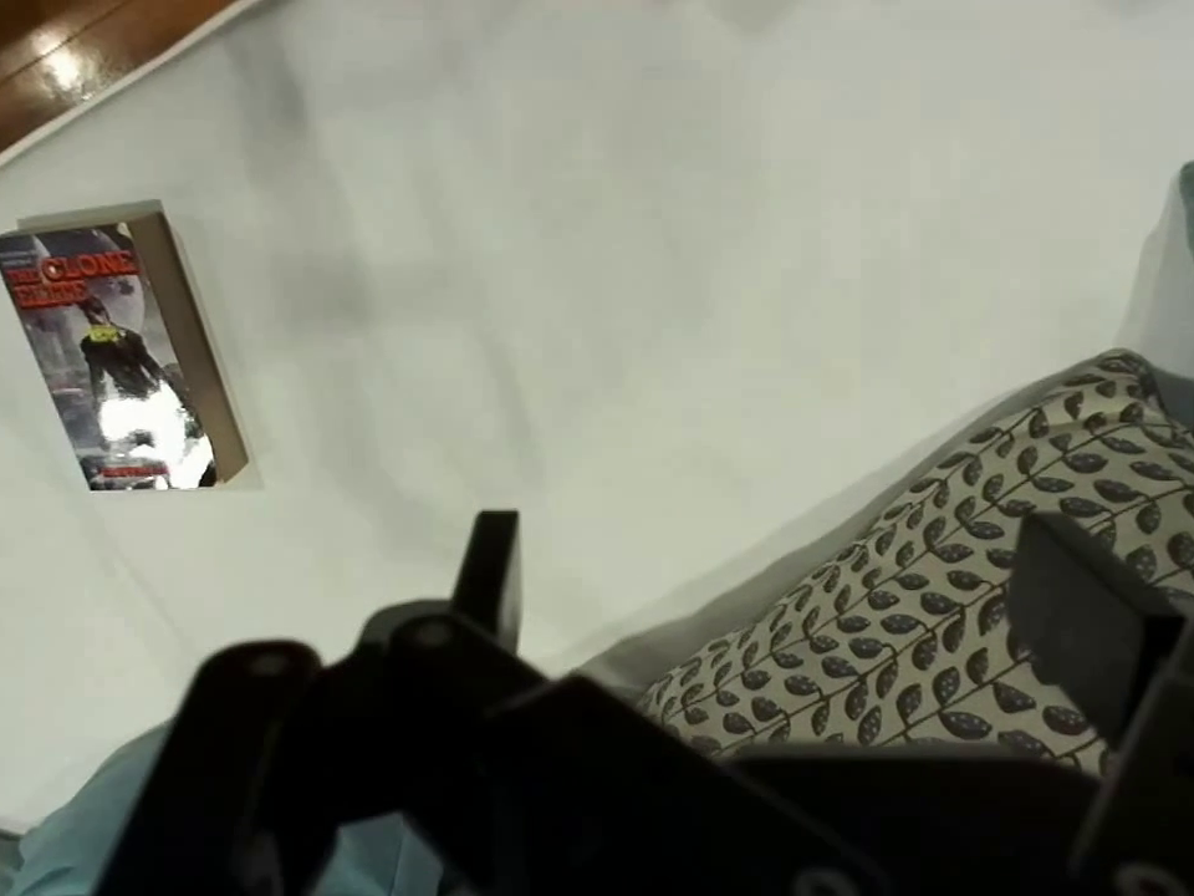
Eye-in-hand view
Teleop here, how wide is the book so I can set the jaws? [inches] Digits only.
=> 4.1
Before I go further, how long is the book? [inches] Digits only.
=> 6.9
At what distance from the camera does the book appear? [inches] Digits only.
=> 21.1
